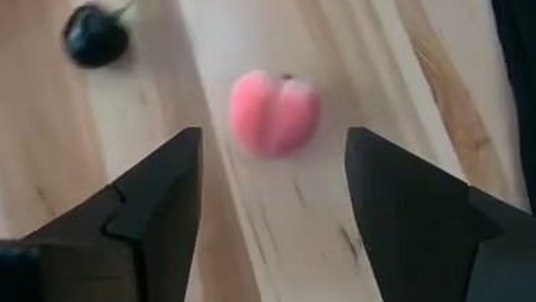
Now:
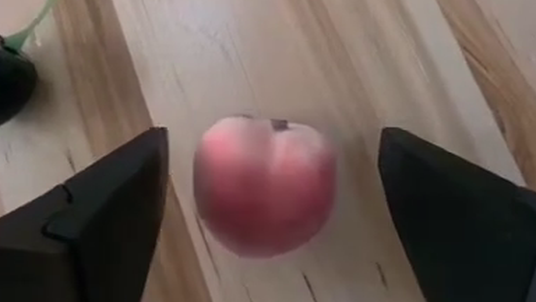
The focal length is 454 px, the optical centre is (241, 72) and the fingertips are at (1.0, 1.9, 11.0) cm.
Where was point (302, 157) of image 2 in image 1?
[298, 99]
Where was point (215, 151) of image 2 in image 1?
[243, 92]
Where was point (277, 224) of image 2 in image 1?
[279, 139]
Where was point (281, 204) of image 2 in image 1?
[283, 127]
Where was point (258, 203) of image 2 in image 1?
[268, 125]
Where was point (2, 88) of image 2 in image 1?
[110, 42]
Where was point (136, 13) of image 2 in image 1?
[193, 4]
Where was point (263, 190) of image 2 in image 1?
[272, 118]
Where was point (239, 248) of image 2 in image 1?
[254, 152]
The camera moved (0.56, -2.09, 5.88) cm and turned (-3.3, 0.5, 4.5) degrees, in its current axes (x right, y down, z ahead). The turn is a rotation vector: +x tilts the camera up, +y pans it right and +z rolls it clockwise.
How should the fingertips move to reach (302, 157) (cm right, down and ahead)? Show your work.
In image 1: (298, 99)
Lens distortion: small
Without the rotation = (298, 99) rotated by (3.3, -0.5, -4.5) degrees = (295, 68)
Shift in y = 68 − 157 = -89 px
Pixels from centre = 68 − 72 = -4 px
Depth = (focal length × move down − pixels from centre × move ahead) ÷ shift = (454 × (-2.09) − (-4) × 5.88) ÷ (-89) = (-948.86 − (-23.52)) ÷ (-89) = -925.34 ÷ (-89) = 10.4 cm
Right of the camera = (x − centre x) × depth ÷ focal length = (302 − 241) × 10.4 ÷ 454 = 1.4 cm
Down from the camera = (y − centre y) × depth ÷ focal length = (157 − 72) × 10.4 ÷ 454 = 1.9 cm
From the fingertips = (right, down, depth) − fingertips = (1.4, 1.9, 10.4) − (1.0, 1.9, 11.0) = (0.4, 0.0, -0.6) cm
Would the fingertips close on that exact spot? yes
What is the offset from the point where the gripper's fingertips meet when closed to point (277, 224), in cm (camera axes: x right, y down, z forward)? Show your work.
In image 1: (279, 139)
Lens distortion: small
Without the rotation = (279, 139) rotated by (3.3, -0.5, -4.5) degrees = (279, 109)
Shift in y = 109 − 224 = -115 px
Pixels from centre = 109 − 72 = 37 px
Depth = (focal length × move down − pixels from centre × move ahead) ÷ shift = (454 × (-2.09) − 37 × 5.88) ÷ (-115) = (-948.86 − 217.56) ÷ (-115) = -1166.42 ÷ (-115) = 10.1 cm
Right of the camera = (x − centre x) × depth ÷ focal length = (277 − 241) × 10.1 ÷ 454 = 0.8 cm
Down from the camera = (y − centre y) × depth ÷ focal length = (224 − 72) × 10.1 ÷ 454 = 3.4 cm
From the fingertips = (right, down, depth) − fingertips = (0.8, 3.4, 10.1) − (1.0, 1.9, 11.0) = (-0.2, 1.5, -0.9) cm
Would the fingertips close on that exact spot? maybe
